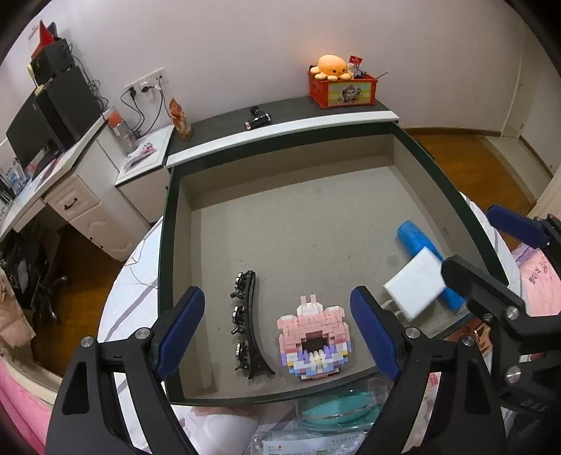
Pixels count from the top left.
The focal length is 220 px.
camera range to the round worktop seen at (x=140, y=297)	20 centimetres
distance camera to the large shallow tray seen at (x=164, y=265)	16 centimetres
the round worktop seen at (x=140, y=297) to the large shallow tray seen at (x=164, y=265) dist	9 centimetres
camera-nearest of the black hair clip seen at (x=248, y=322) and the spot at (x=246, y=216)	The black hair clip seen at (x=248, y=322)
